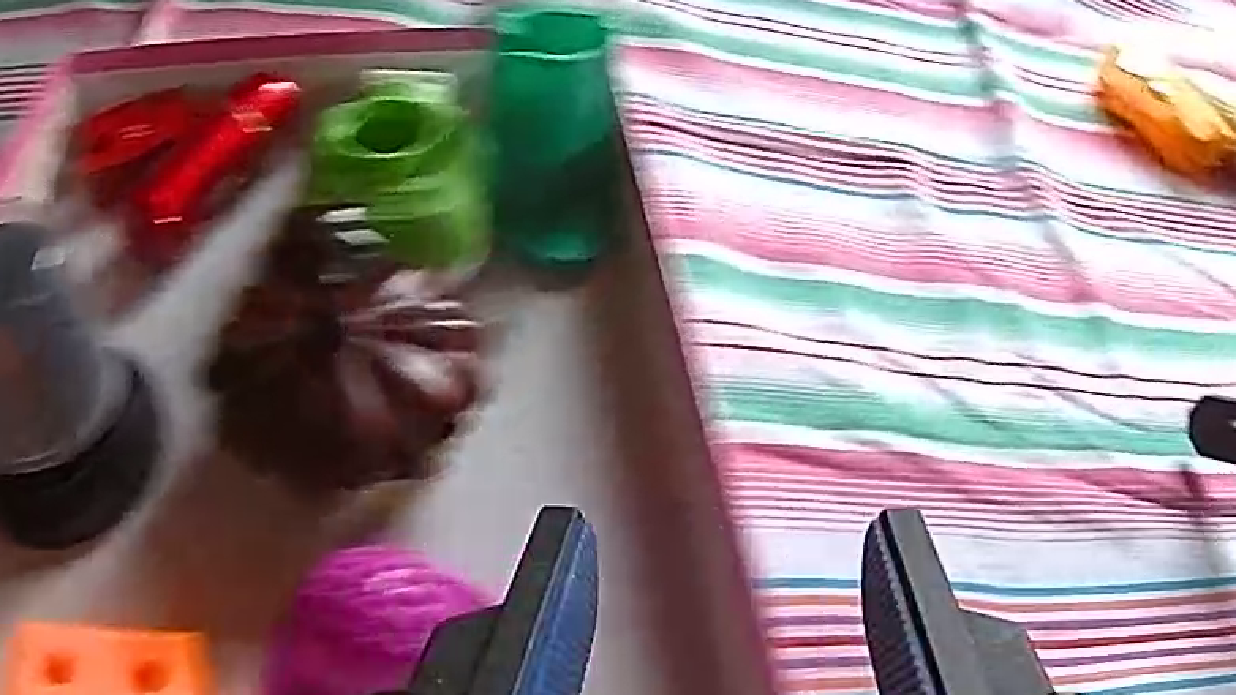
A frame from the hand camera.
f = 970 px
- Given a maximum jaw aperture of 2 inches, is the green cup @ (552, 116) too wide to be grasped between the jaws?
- nope
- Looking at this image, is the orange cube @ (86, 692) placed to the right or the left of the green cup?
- left
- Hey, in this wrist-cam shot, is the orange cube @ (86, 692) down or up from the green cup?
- down
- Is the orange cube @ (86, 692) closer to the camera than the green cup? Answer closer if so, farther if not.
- closer
